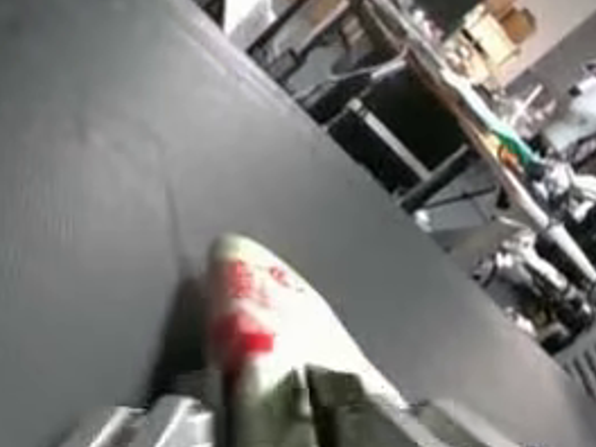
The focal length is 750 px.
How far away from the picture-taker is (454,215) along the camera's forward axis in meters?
3.562

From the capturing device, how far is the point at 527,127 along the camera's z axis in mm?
3024

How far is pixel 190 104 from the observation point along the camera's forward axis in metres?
0.420

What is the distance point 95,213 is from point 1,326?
79 millimetres

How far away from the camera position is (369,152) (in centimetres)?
417.3

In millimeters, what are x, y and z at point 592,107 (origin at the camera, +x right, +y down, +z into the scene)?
(1091, -434, 2844)

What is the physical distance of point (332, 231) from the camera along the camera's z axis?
475mm

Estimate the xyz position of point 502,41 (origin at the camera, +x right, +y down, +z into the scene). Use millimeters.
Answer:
(1863, -1670, 6944)

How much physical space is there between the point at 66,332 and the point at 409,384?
241 millimetres

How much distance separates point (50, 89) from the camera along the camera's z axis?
30.5cm

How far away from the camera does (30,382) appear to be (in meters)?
0.195

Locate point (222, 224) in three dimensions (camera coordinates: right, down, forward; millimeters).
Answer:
(-37, 0, 355)

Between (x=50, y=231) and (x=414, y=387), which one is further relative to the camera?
(x=414, y=387)

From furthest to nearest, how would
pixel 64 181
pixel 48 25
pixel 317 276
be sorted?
pixel 317 276
pixel 48 25
pixel 64 181

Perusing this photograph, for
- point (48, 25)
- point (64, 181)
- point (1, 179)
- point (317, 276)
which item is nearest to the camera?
point (1, 179)

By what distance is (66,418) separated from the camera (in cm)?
19.8

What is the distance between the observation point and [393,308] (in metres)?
0.473

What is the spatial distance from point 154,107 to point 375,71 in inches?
75.27

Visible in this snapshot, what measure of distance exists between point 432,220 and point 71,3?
3.297 m

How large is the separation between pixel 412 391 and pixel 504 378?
0.616 ft

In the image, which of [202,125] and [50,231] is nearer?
[50,231]

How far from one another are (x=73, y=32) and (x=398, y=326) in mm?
254

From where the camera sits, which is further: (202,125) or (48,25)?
(202,125)
